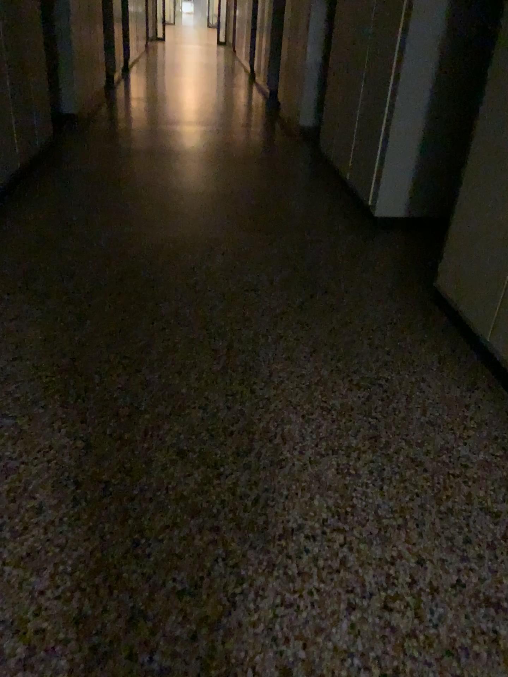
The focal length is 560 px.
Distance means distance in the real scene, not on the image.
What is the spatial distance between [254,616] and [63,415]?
1032mm

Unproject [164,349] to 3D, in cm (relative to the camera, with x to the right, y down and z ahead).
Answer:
(-39, 8, 250)

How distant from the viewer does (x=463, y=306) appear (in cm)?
269

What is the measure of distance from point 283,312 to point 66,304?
108 centimetres

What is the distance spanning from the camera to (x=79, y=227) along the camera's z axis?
3.72 m

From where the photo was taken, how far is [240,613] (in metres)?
1.43

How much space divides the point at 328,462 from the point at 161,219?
8.31 ft

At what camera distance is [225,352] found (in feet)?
8.24

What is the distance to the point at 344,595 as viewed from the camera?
59.1 inches

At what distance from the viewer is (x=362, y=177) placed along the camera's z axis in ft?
13.8

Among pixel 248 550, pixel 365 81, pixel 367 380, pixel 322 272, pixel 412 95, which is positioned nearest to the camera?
pixel 248 550

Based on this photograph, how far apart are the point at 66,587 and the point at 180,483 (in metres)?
0.46

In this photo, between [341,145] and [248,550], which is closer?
[248,550]

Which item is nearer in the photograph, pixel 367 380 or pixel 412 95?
pixel 367 380

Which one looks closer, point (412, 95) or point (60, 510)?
point (60, 510)

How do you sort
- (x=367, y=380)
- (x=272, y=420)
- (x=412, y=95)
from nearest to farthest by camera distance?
(x=272, y=420) < (x=367, y=380) < (x=412, y=95)

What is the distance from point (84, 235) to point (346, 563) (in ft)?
8.97

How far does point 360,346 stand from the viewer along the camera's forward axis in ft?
8.61

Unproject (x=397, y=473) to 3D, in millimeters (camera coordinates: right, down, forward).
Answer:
(489, 483, 1913)

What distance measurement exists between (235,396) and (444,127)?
8.42ft

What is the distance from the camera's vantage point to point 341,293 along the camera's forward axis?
122 inches

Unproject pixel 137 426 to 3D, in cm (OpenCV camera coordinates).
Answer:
(-42, 34, 205)

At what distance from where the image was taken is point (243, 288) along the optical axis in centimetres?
308
